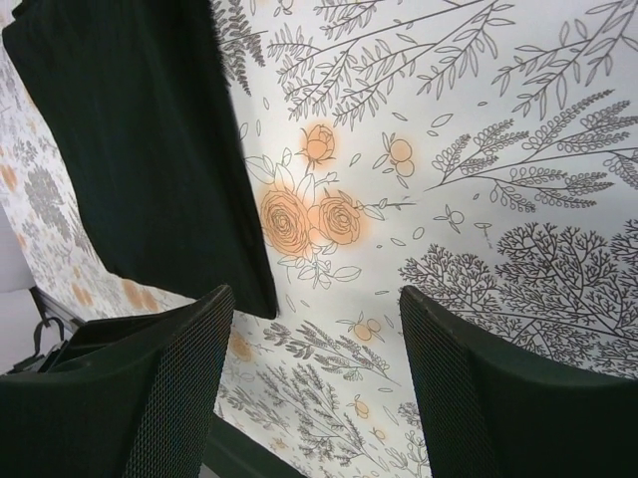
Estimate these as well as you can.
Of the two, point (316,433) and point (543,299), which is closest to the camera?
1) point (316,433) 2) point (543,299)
2
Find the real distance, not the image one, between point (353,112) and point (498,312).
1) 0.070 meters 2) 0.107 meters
2
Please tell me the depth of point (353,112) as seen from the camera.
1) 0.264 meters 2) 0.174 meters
2
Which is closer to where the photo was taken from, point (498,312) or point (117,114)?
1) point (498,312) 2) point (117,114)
1
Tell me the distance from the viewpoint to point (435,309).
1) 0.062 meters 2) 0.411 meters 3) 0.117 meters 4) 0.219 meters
3
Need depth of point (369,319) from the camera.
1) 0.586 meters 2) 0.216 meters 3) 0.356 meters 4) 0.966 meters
2
